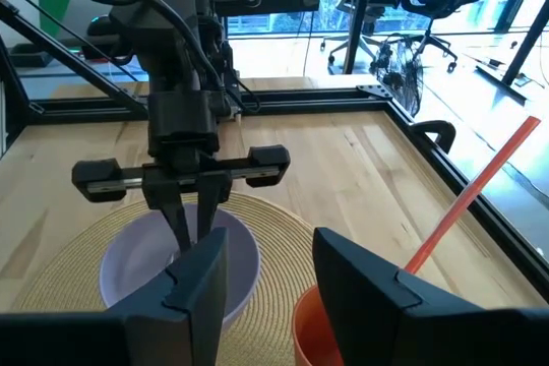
1. Would packing the red straw at (472, 191) away shrink the tally of items right of the gripper in the camera's view?
Yes
2. Which side, left or right, should the arm veer to deliberately nudge the bowl at (141, 250)?
Left
3. Measuring sideways from the red straw at (472, 191), which edge of the frame, left or right, could a ruler reach in the shortest distance?
Right
